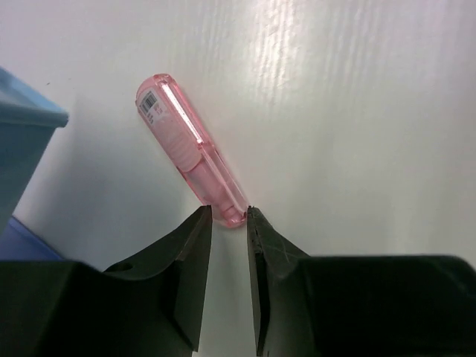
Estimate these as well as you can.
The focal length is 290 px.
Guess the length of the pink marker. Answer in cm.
Around 9.0cm.
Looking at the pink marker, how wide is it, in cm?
Around 2.3cm.
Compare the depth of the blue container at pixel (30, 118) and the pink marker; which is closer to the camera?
The blue container.
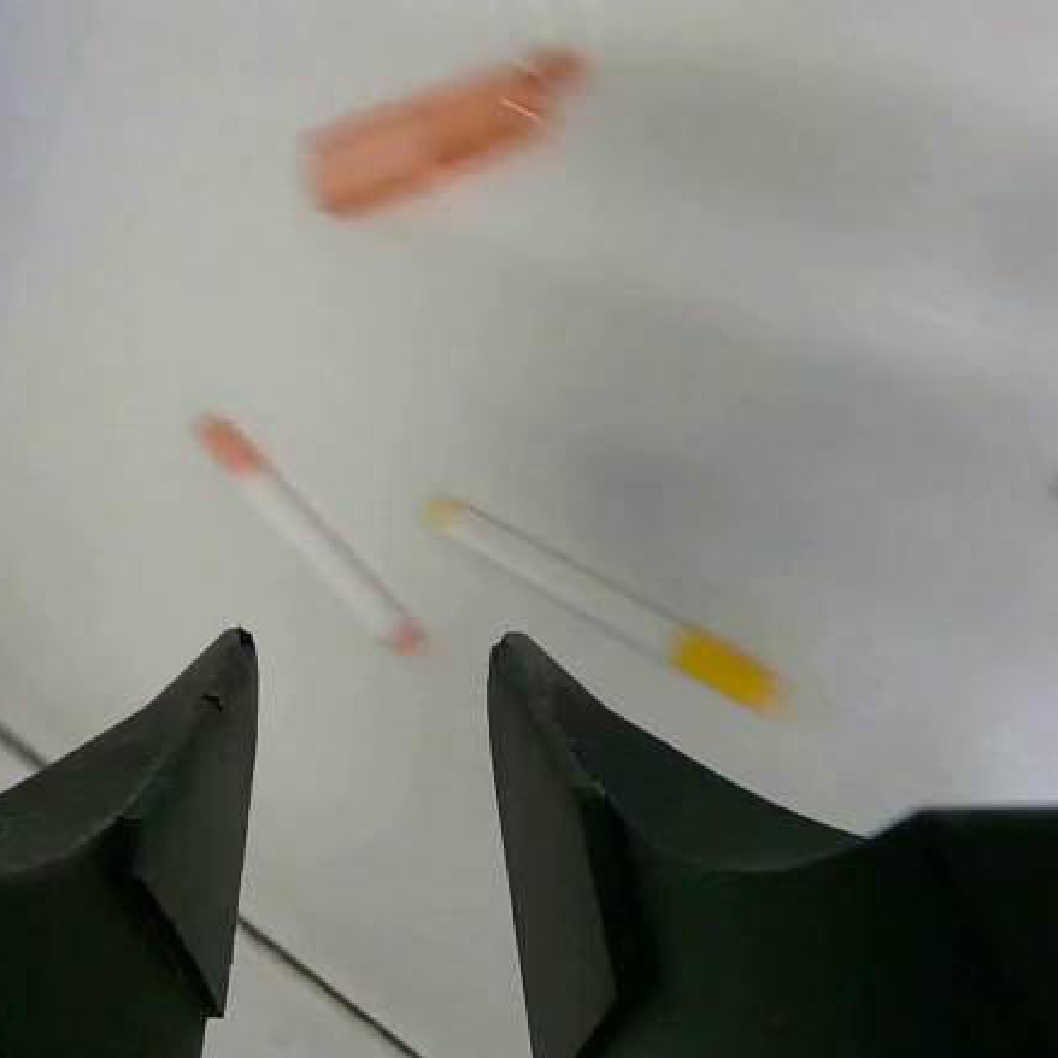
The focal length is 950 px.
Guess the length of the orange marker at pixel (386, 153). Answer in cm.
Around 9.4cm.
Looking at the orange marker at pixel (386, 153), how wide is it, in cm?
Around 2.5cm.
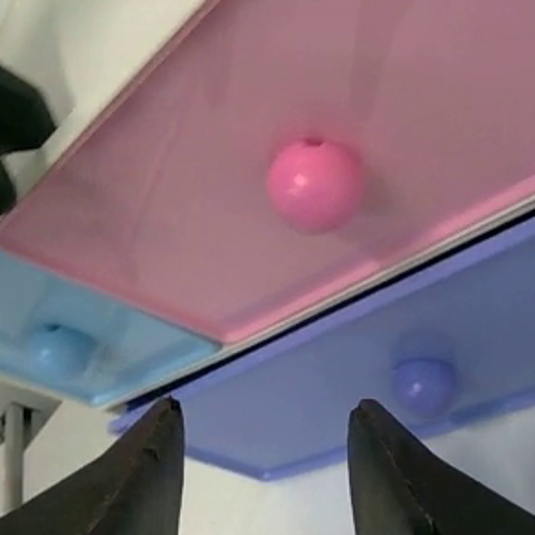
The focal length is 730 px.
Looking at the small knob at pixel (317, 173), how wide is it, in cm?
Around 1.9cm.
